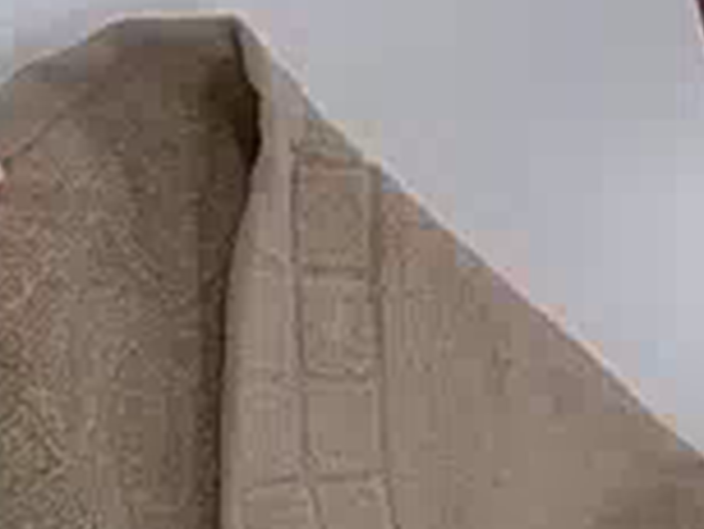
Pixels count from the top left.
**Question:** Depth of the surface at 651,278 from the viewer? Measure in cm. A rough figure will do.
**Answer:** 45

**Question:** I'd like to know which is nearer the camera: the surface at 494,140 or the surface at 692,25.
**Answer:** surface at 494,140

**Question:** Is the surface at 637,338 less than 80 centimetres from the camera?
**Answer:** yes

